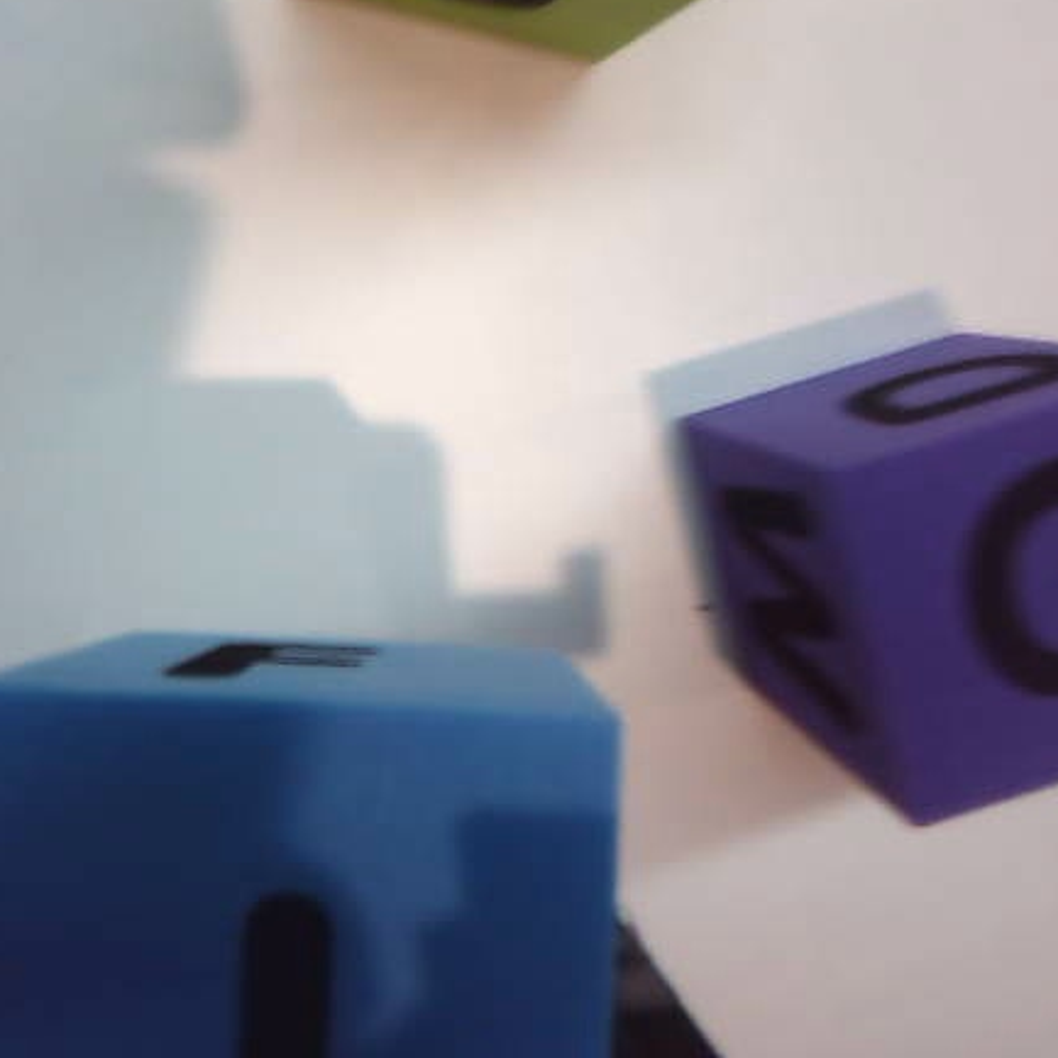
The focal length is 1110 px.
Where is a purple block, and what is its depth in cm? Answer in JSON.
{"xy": [932, 514], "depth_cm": 13.7}
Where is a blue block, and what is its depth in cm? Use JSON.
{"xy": [221, 849], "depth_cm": 7.9}
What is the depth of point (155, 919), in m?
0.08
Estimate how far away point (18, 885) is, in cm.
7.9
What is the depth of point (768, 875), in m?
0.20
